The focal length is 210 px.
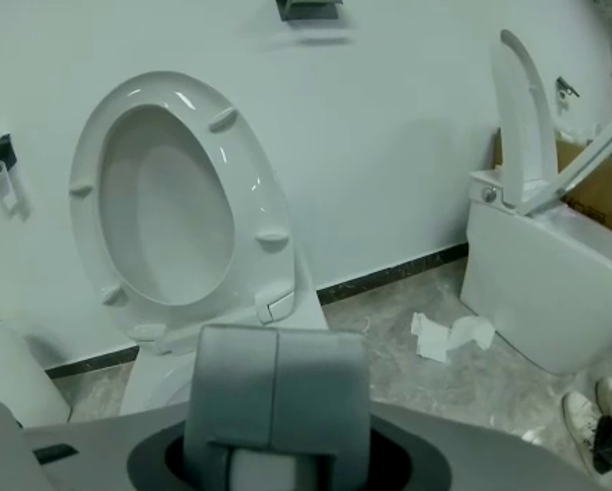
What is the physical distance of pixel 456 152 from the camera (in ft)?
2.449

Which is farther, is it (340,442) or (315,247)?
(315,247)

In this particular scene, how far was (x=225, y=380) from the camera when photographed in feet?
0.189

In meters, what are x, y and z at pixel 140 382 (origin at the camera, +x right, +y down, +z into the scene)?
(-0.291, 0.228, 0.252)

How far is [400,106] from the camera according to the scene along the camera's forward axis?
2.074 ft

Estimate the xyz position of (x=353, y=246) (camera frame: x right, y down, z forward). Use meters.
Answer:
(0.183, 0.000, 0.811)

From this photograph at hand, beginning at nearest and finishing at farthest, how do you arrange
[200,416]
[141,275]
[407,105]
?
[200,416], [141,275], [407,105]

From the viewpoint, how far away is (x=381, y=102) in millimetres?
614

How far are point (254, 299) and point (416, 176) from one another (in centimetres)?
74.1

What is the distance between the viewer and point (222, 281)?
0.957 feet

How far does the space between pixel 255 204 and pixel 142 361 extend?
362mm

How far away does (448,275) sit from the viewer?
0.899 metres

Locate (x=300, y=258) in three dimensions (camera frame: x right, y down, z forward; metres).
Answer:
(-0.010, 0.024, 0.388)

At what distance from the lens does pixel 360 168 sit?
27.14 inches

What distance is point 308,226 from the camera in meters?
0.732

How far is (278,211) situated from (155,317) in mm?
275

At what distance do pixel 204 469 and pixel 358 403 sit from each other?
5.9cm

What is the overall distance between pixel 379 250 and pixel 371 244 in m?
0.056

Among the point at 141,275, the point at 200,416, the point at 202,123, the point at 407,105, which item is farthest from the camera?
the point at 407,105

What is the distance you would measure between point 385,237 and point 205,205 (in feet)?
2.291

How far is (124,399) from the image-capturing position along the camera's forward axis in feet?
0.724

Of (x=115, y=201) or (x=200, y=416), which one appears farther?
(x=115, y=201)

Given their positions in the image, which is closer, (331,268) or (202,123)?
(202,123)
